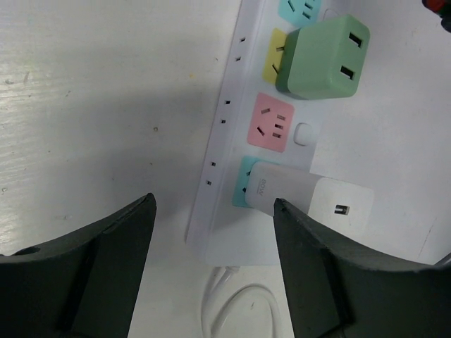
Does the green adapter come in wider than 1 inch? Yes
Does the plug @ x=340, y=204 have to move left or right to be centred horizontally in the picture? Left
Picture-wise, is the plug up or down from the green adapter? Down
